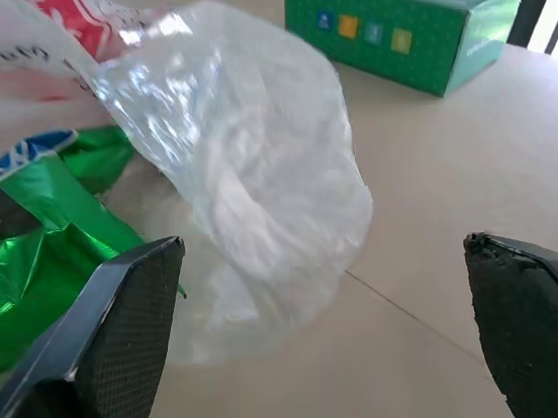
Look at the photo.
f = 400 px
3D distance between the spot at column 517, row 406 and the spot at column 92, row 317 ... 7.8 centimetres
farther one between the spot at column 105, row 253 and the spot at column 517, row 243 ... the spot at column 105, row 253
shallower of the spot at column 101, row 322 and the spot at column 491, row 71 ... the spot at column 101, row 322
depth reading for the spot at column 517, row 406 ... 7.4 centimetres
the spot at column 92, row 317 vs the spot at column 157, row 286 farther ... the spot at column 157, row 286
